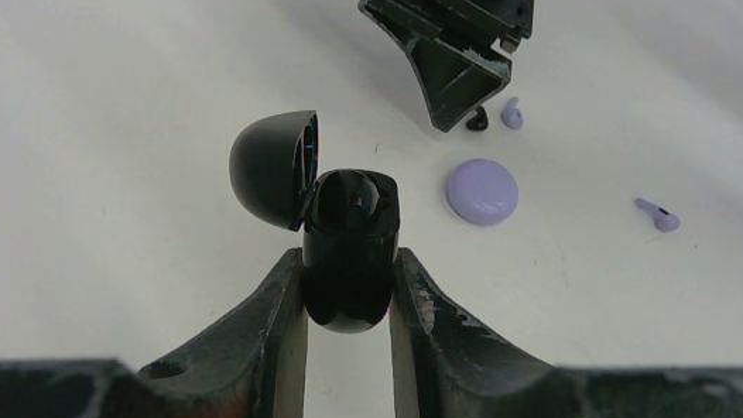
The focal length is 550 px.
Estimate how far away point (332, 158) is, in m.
0.396
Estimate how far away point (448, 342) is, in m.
0.086
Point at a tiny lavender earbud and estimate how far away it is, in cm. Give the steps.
Pixel: (667, 223)
Opposite edges: (644, 199), (674, 229)
Apparent span = sqrt((674 - 644)^2 + (229 - 199)^2) = 42 px
Actual span ≈ 2.9 cm
Depth = focal length * actual span / apparent span = 550 * 2.9 / 42 = 38.0 cm
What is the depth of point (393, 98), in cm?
43.5
